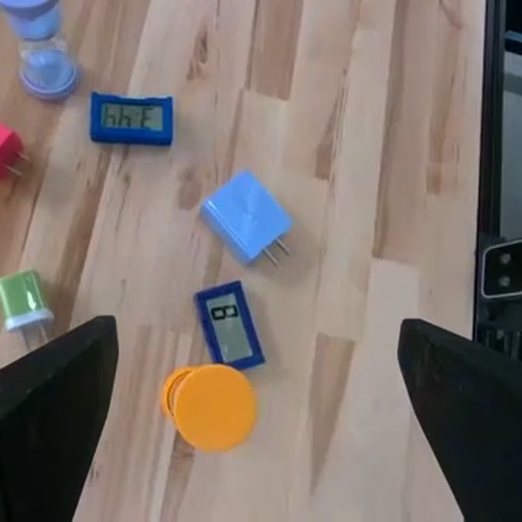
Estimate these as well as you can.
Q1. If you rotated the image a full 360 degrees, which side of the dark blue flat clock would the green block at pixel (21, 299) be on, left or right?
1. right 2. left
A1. 2.

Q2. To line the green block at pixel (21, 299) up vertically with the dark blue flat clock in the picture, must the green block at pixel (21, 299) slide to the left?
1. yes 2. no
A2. 2.

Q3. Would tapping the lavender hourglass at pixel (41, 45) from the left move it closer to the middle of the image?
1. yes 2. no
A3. 1.

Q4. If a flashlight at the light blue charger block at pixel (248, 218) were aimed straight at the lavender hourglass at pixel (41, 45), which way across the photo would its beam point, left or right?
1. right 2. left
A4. 2.

